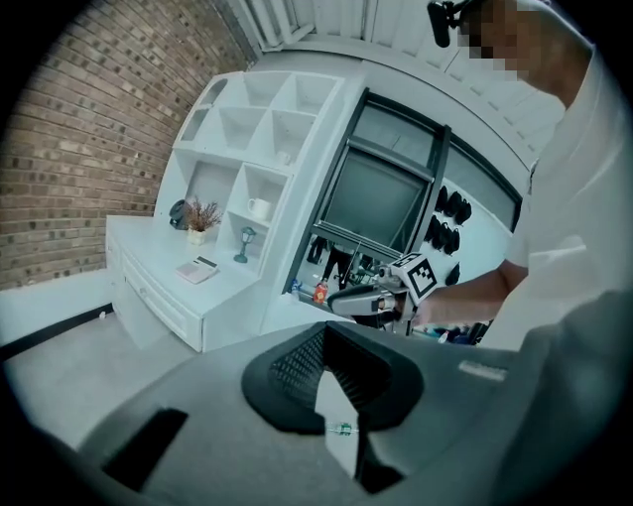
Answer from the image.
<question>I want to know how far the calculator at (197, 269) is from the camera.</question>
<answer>About 50 centimetres.</answer>
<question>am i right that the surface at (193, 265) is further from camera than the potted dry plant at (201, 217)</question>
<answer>No.</answer>
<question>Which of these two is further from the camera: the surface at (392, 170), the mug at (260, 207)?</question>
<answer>The surface at (392, 170).</answer>
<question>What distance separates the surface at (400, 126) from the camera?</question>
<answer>About 118 centimetres.</answer>
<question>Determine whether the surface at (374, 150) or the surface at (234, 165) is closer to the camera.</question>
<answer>The surface at (234, 165).</answer>
